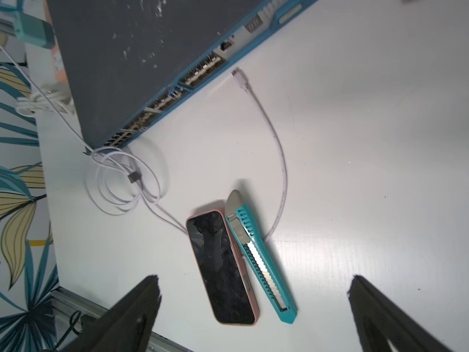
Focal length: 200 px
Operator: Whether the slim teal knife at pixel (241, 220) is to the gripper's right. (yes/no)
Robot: no
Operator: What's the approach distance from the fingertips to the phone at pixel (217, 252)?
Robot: 5.3 in
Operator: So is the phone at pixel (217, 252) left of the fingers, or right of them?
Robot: left
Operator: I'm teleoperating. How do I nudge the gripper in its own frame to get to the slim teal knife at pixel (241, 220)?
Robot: 0.6 in left, 2.5 in down, 4.9 in forward
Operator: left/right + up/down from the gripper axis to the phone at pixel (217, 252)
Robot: 2.0 in left, 4.8 in down
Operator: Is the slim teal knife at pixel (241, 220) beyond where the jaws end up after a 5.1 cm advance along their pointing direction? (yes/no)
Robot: yes
